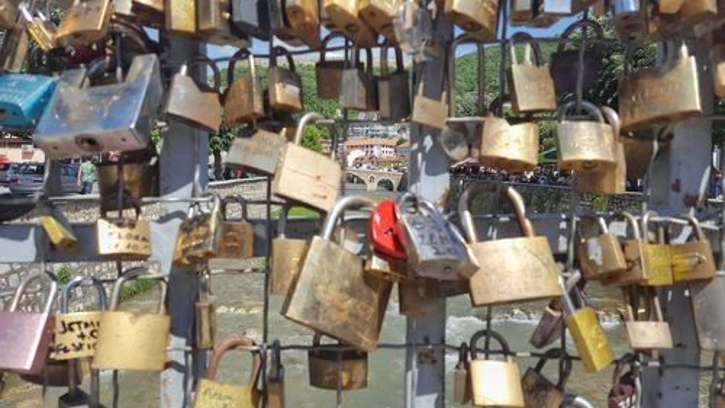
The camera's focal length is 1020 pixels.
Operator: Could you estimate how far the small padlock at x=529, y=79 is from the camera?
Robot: 66 cm.
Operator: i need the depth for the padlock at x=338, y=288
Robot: 63 cm.
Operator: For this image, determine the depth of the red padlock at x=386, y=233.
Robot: 63 cm.
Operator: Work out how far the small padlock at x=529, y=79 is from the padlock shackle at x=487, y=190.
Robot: 8 cm.
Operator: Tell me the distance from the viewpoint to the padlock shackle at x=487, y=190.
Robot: 68 cm.
